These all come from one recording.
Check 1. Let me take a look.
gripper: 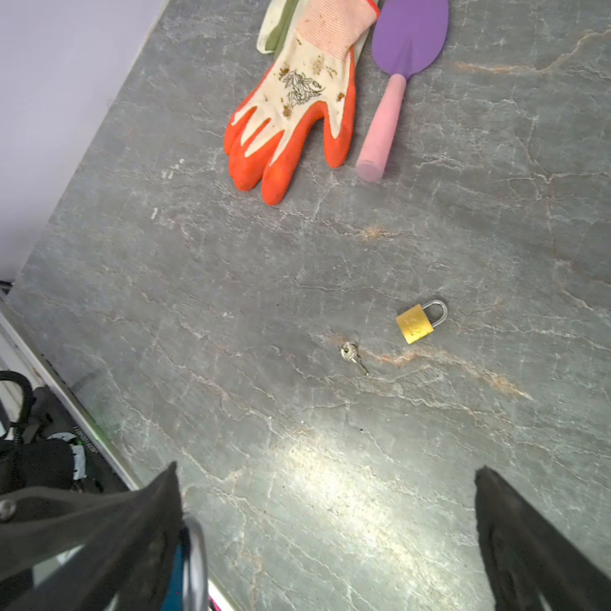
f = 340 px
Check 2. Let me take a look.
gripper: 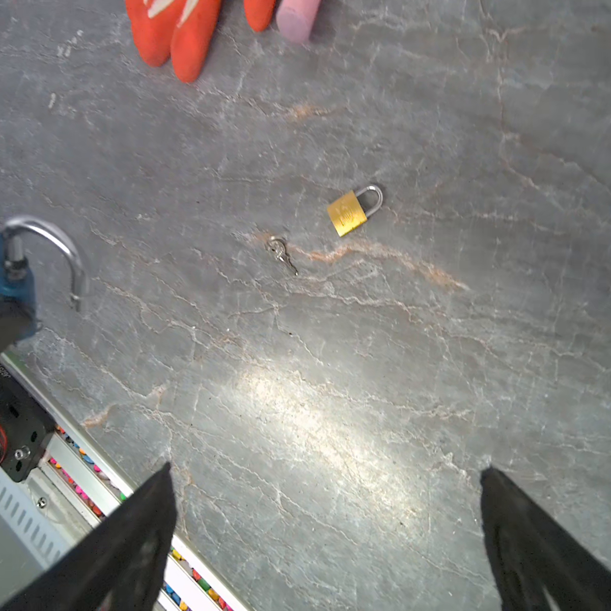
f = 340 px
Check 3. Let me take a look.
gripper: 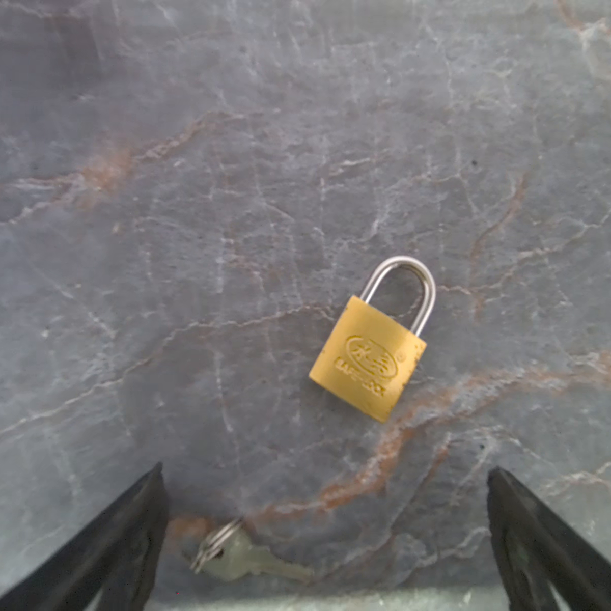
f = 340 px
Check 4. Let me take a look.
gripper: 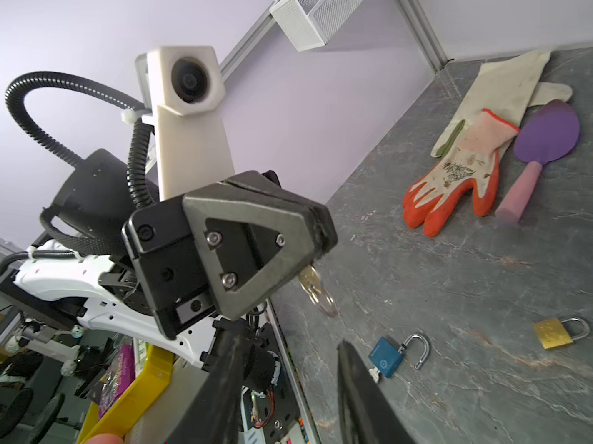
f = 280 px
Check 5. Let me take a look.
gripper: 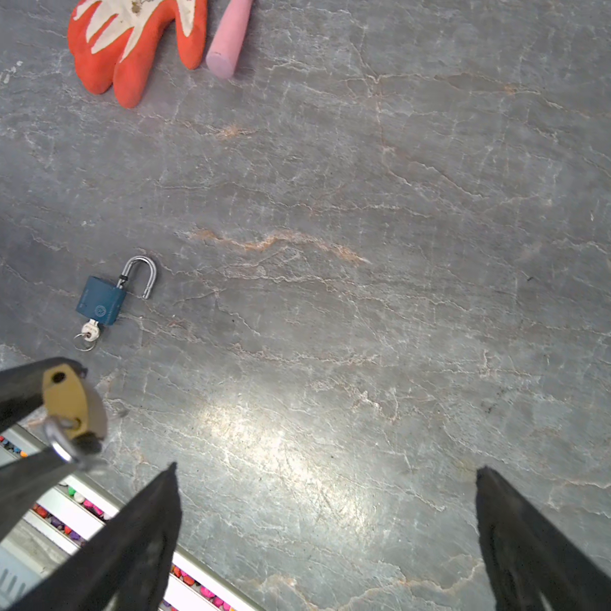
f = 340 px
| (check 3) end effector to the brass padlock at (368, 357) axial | 1.4 centimetres |
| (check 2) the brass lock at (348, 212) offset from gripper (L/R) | Right 1.9 centimetres |
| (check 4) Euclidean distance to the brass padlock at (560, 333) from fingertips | 33.8 centimetres |
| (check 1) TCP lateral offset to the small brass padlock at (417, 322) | Right 8.0 centimetres |
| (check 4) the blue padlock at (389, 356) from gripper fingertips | 35.2 centimetres |
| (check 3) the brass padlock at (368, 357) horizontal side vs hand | Right |
